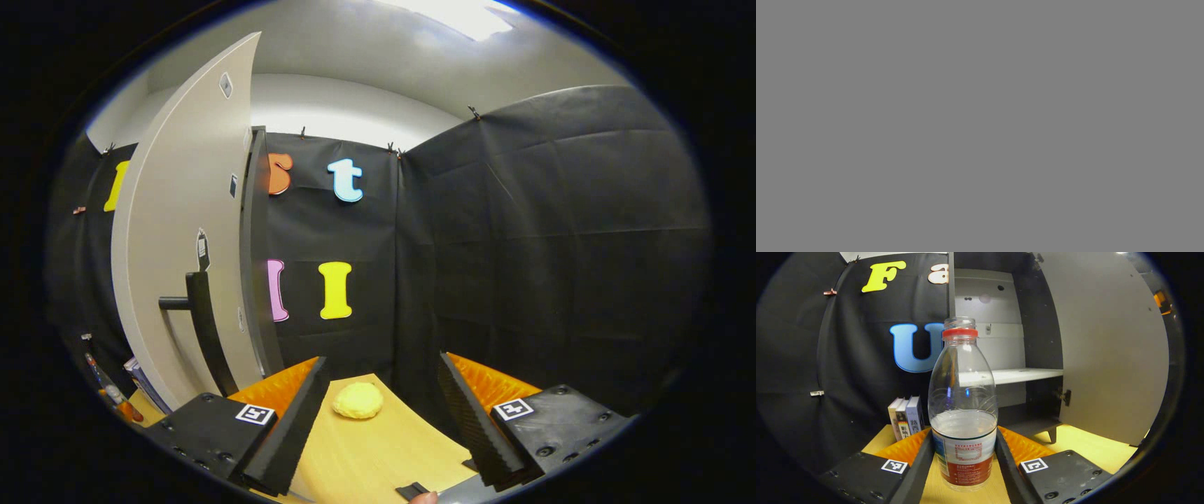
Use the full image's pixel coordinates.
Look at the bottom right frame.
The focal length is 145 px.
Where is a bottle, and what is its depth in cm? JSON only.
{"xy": [962, 409], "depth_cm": 9.9}
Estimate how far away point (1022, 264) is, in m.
0.537
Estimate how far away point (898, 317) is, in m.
0.747
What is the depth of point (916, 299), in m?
0.781
